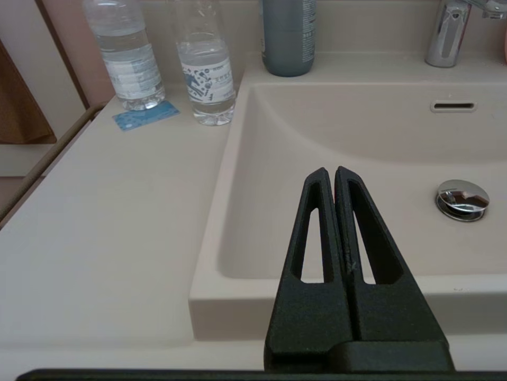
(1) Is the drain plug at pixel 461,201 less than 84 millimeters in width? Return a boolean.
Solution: true
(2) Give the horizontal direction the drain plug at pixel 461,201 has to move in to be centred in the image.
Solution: left
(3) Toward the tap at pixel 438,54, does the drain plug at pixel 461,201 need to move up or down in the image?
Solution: up
